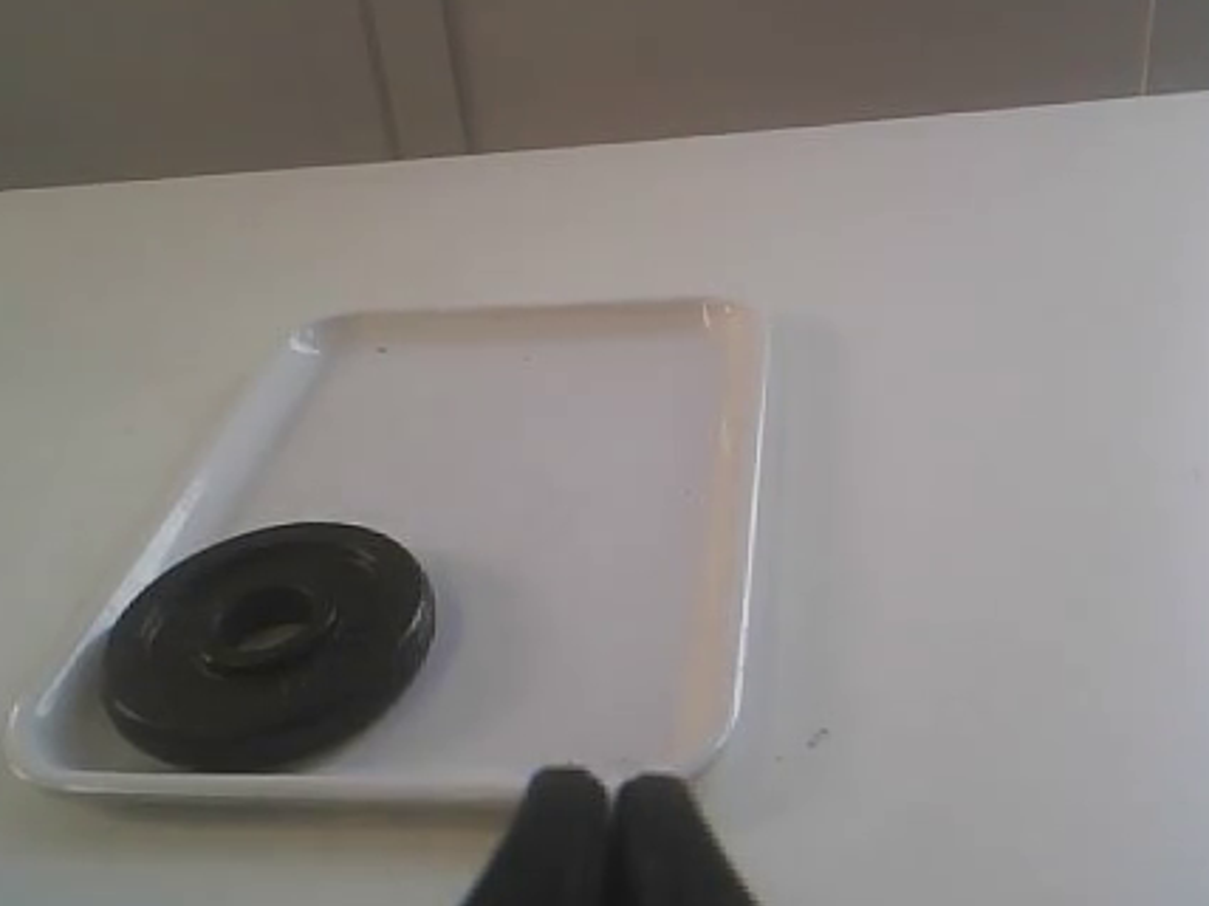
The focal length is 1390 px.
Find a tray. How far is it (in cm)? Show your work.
Position in the image: (560, 455)
Opposite edges: (139, 551), (749, 551)
Size in pixels = 749 - 139 = 610 px
Physical size ≈ 19.8 cm
Depth = focal length · physical size / size in pixels = 1390 · 19.8 / 610 = 45.1 cm
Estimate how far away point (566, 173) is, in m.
0.681
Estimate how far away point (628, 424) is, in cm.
48.6
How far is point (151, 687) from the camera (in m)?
0.388
